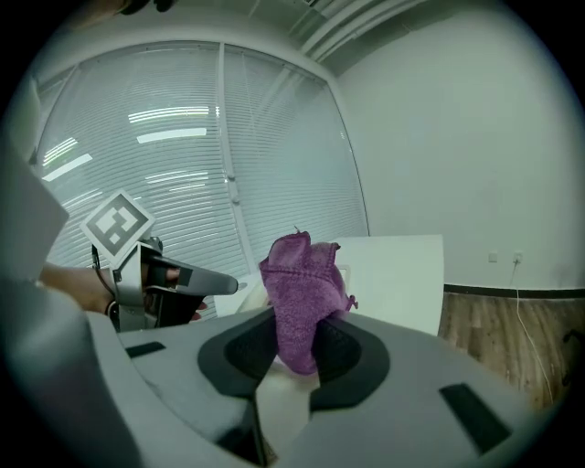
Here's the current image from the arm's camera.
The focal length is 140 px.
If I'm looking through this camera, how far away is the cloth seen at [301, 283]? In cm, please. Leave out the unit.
8.9

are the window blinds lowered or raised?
Lowered

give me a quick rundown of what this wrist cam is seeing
A gripper in the foreground has a purple fabric item between its black fingertips, with a white table behind it. On the left, a hand is by another gripper-like device carrying a black-and-white square marker. The background has large windows with blinds, a plain pale wall and a wood-look floor.

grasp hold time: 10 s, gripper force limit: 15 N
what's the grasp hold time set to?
The grasp hold time is set to 10 s.

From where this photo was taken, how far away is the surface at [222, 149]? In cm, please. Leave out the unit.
52.0

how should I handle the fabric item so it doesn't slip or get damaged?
Keep a firm but gentle pinch on a thick bunch of the fabric and move it slowly so it doesn't snag.

